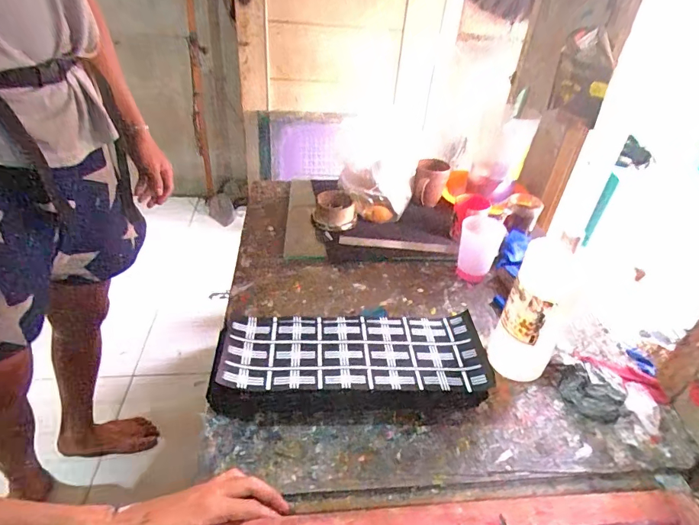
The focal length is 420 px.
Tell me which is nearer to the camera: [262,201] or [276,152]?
[262,201]

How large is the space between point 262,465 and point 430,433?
0.692ft

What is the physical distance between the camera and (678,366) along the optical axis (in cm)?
66.4

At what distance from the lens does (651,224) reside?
2076mm

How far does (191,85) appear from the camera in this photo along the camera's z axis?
6.594 feet

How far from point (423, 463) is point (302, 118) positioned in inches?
64.97

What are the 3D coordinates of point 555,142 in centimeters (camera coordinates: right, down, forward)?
(45.9, -26.8, 94.8)

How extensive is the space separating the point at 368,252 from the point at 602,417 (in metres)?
0.47

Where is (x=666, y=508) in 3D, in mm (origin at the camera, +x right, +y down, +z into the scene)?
(333, 258, 445)

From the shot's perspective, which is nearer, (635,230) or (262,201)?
(262,201)

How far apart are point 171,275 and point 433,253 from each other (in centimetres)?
127.5

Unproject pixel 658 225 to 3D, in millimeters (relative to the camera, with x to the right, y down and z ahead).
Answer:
(1502, -180, 2066)

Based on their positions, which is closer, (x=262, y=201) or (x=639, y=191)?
(x=262, y=201)

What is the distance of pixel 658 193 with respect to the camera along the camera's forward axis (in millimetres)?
2003

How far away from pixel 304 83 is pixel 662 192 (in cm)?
177.7

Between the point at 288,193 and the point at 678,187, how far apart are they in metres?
1.94

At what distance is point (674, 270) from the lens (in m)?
2.03

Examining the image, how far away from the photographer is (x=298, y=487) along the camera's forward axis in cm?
47.7

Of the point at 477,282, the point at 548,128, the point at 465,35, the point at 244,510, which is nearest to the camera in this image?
the point at 244,510

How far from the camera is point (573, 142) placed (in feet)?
2.98

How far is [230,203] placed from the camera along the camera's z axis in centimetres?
224.6

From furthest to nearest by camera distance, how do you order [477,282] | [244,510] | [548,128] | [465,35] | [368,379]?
[465,35] > [548,128] > [477,282] > [368,379] > [244,510]

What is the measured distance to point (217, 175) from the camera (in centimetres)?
250.6
